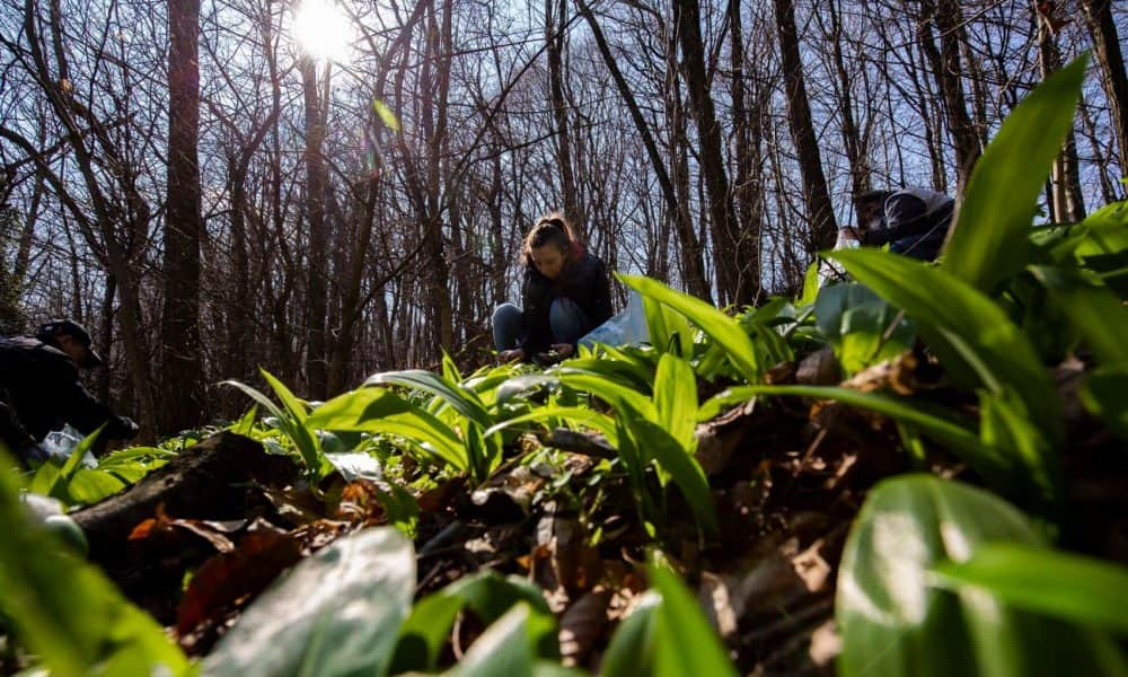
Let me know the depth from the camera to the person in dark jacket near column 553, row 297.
4.42 meters
